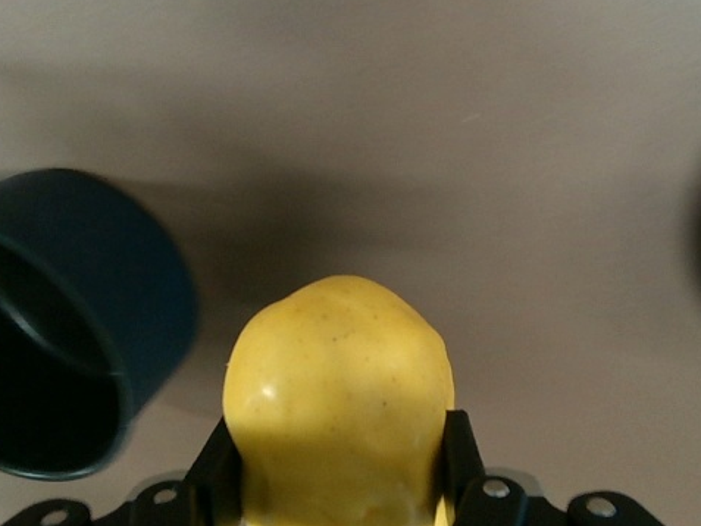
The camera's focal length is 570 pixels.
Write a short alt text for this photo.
Robot gripper holding a yellow fruit-like object near a dark blue cup
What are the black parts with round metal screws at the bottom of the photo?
Gripper fingers
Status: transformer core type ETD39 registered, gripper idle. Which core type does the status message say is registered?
ETD39
Need the farther of the pot near <128, 301> and the surface at <260, 319> from the camera.
the pot near <128, 301>
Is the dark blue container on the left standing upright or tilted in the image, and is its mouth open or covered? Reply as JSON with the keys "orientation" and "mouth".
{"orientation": "tilted", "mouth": "open"}
